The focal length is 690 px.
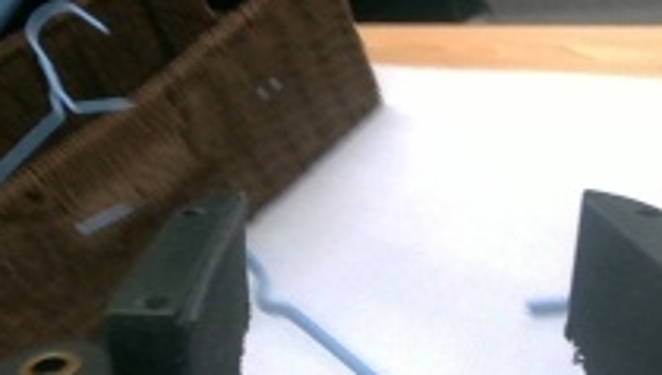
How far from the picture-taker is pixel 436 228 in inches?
14.52

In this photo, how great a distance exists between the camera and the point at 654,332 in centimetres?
8.0

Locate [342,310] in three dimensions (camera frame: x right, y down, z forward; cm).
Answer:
(0.6, 6.2, 34.6)

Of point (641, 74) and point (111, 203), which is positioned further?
point (641, 74)

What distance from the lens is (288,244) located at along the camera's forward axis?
0.408 meters

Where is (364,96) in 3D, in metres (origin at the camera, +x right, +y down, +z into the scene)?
(0.023, -0.064, 0.482)

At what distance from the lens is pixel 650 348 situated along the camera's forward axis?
80mm

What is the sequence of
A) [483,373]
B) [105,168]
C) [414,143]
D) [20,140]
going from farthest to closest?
1. [20,140]
2. [414,143]
3. [105,168]
4. [483,373]

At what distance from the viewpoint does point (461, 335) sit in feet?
0.996

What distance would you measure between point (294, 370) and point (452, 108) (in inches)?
8.55

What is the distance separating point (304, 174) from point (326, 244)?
8.0 centimetres

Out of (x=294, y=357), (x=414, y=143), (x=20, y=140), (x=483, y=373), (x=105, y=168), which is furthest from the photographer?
(x=20, y=140)

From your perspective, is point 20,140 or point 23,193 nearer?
point 23,193

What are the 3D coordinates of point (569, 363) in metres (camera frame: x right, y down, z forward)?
(0.096, 0.071, 0.271)

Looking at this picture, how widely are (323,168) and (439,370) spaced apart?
0.646 feet

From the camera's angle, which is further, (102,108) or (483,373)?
(102,108)

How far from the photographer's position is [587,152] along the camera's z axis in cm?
37.0

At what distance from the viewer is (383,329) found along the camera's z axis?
0.325 meters

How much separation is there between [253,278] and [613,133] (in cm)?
21.7

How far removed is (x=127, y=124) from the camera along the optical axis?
1.201 feet

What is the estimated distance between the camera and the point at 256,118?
1.398 ft

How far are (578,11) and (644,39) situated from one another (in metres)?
1.416

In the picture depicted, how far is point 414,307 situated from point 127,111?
18.0cm
